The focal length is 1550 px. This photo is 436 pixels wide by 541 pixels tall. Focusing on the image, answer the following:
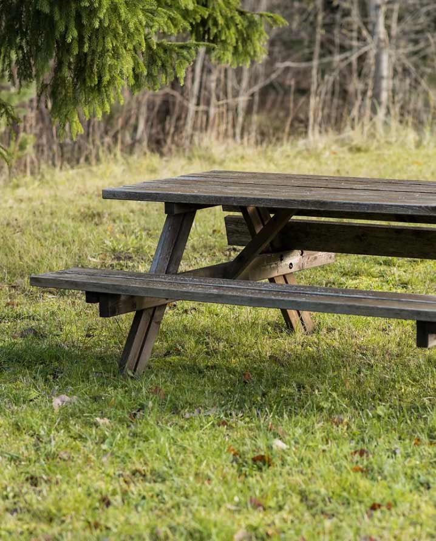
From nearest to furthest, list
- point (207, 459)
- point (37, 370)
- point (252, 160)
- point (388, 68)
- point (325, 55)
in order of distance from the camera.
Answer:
point (207, 459)
point (37, 370)
point (252, 160)
point (388, 68)
point (325, 55)

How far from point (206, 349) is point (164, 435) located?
2.48 metres

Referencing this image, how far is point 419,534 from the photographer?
4.70 meters

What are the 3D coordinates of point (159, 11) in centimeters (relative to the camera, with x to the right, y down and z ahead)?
(-37, -165, 987)

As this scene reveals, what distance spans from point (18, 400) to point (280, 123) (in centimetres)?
2616

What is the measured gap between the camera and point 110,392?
23.3 ft

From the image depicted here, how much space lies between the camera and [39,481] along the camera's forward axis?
18.2 feet

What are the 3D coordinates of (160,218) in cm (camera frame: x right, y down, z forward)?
(-55, -50, 1477)

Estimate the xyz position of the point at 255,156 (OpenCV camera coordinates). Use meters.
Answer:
(0.50, -1.50, 20.30)

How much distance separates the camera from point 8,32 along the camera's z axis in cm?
1035

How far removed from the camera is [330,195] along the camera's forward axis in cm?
712

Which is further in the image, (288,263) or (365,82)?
(365,82)

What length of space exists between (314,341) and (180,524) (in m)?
3.88

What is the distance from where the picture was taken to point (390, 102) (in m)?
22.1

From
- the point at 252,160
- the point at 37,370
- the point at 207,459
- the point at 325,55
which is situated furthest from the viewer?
the point at 325,55

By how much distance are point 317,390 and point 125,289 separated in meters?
1.01

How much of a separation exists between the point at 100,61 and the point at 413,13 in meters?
24.7

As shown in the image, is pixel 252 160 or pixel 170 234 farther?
pixel 252 160

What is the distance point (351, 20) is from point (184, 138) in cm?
860

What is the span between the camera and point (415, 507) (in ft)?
16.4

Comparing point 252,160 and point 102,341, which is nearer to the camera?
point 102,341

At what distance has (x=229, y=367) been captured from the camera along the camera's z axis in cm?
793

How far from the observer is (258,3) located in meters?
31.2
